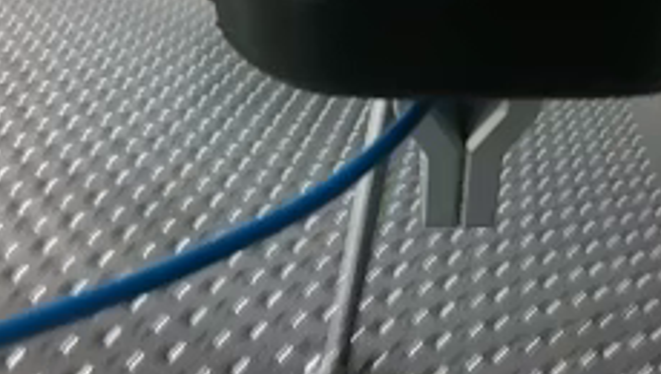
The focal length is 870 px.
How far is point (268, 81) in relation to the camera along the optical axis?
50.0cm

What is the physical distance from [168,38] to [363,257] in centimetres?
32.7

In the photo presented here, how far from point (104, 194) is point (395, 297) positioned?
12.3cm

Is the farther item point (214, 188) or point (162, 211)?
point (214, 188)

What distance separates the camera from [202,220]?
1.143ft

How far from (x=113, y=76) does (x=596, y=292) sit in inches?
10.69

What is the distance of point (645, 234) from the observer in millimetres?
402

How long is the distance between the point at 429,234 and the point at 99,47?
0.796 ft

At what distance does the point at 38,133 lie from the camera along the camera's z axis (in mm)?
391

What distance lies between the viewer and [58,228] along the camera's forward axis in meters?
0.325

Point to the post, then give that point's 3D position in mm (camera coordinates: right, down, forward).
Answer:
(354, 251), at (7, 19, 251)

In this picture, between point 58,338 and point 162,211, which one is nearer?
point 58,338

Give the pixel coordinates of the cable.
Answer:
(133, 289)

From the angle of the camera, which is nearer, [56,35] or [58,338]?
[58,338]

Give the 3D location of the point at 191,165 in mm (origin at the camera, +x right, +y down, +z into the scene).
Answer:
(-61, -10, 388)

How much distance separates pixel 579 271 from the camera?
0.358 meters

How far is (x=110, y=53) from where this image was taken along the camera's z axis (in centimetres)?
49.8

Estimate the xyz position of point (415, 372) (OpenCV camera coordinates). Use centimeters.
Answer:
(2.7, 5.9, 27.9)

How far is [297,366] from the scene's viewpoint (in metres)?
0.273
